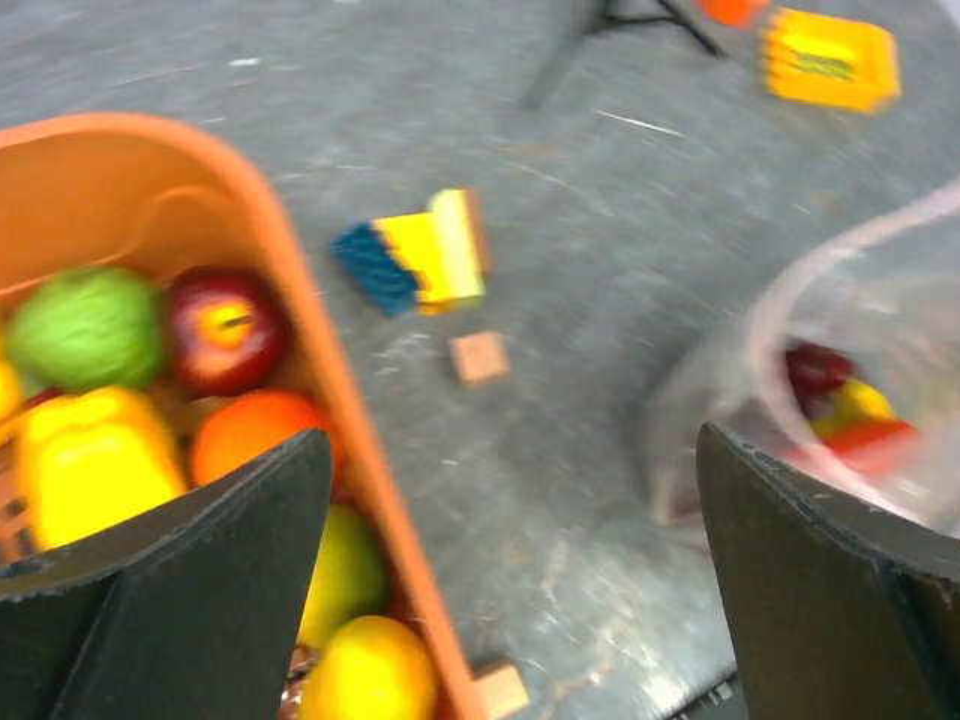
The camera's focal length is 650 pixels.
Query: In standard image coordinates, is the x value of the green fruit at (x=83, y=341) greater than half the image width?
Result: no
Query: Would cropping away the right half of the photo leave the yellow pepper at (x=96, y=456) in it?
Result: yes
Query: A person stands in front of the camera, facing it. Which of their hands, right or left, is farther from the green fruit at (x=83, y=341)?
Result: left
